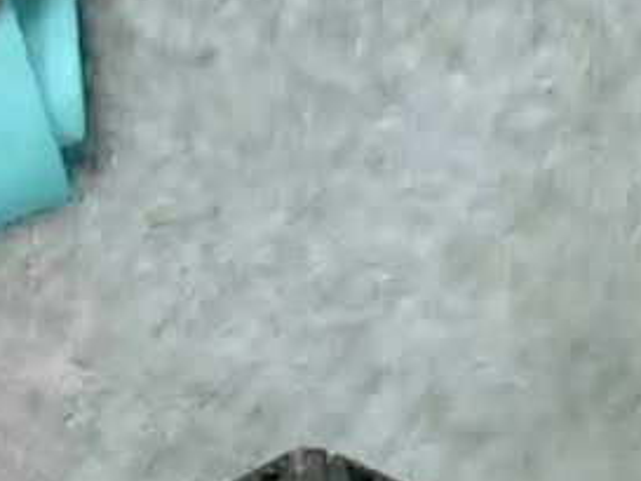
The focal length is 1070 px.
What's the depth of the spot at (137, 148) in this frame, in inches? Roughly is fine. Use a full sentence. The camera is separated from the spot at (137, 148) by 8 in.
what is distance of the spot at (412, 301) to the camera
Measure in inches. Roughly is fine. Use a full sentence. Relative to the camera, the spot at (412, 301) sits at a depth of 8 in.
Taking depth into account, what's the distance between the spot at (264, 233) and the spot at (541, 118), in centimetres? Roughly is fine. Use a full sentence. The vector from the spot at (264, 233) to the spot at (541, 118) has a length of 5 cm.
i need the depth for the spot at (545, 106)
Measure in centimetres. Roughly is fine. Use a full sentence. Seen from the camera, the spot at (545, 106) lies at a depth of 19 cm.
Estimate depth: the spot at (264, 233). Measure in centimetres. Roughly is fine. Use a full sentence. Seen from the camera, the spot at (264, 233) lies at a depth of 19 cm.
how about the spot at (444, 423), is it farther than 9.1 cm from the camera yes
